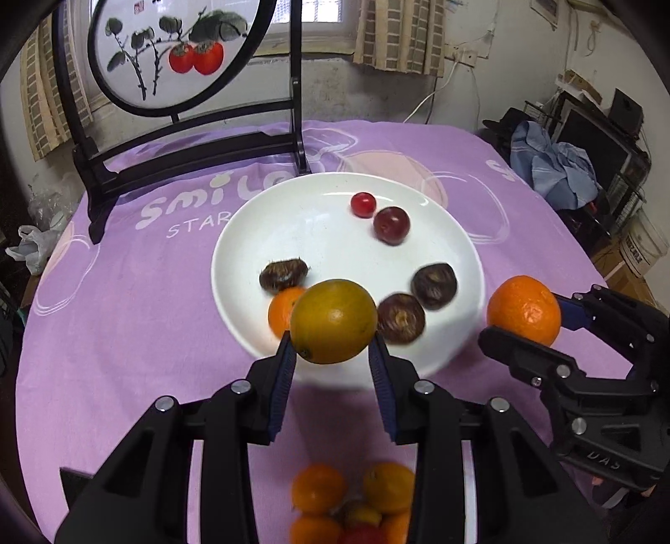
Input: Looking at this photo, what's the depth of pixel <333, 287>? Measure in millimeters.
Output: 107 mm.
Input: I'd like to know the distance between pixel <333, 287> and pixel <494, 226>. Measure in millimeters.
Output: 301 mm.
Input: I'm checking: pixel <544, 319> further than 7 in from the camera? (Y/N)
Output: N.
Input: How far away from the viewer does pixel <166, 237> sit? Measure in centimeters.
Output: 26.2 cm.
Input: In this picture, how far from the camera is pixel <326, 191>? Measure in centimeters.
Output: 30.1 cm.
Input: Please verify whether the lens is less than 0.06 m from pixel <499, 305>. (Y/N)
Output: N.
